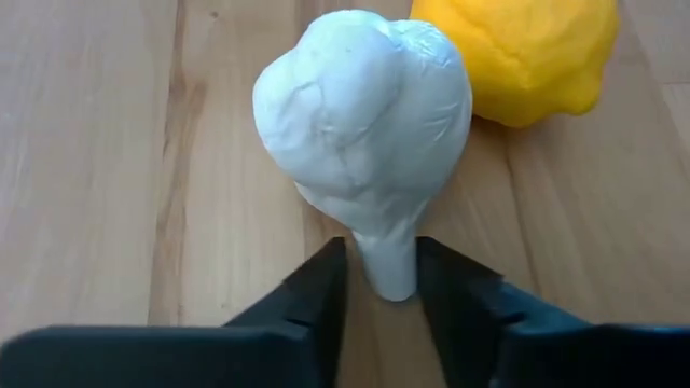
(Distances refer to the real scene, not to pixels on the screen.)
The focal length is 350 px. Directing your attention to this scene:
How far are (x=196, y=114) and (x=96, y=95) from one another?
38 mm

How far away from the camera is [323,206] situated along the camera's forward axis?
0.087 m

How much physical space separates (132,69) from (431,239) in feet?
0.406

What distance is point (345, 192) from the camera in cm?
7.9

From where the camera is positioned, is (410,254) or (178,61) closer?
(410,254)

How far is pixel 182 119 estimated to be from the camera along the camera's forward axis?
0.123 m

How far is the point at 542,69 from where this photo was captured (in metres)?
0.089

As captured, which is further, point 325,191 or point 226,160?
point 226,160

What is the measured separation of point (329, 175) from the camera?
0.250 ft

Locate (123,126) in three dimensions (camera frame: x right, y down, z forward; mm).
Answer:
(-78, -25, 121)

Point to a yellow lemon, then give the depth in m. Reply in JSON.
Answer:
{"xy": [518, 54], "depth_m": 0.088}

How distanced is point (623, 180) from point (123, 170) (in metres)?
0.173

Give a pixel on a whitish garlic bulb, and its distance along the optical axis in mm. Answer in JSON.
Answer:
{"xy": [361, 120], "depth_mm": 68}

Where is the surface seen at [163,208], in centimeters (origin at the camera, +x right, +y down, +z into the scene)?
(-5.9, 0.4, 11.2)

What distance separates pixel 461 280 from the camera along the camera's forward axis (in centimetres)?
7.5

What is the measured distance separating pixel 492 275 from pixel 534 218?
0.050 meters

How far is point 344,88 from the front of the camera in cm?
6.6

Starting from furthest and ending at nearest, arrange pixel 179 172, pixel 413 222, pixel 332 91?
pixel 179 172, pixel 413 222, pixel 332 91

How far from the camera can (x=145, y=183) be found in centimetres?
11.4
